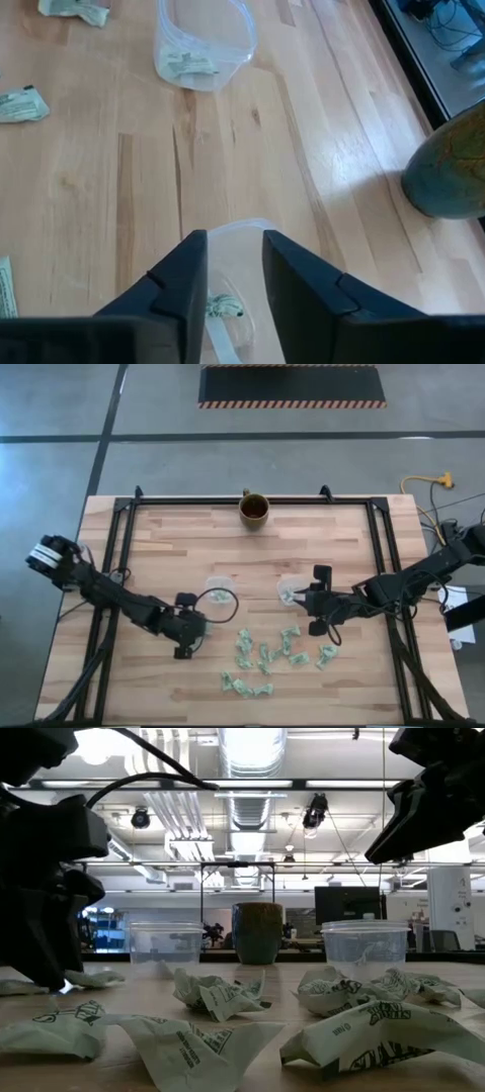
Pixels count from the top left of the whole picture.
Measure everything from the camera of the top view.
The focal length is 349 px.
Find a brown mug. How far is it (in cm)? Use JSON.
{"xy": [483, 155], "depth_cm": 27.6}
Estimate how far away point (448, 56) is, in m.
2.95
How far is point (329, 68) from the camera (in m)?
0.42
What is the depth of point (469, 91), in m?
2.77
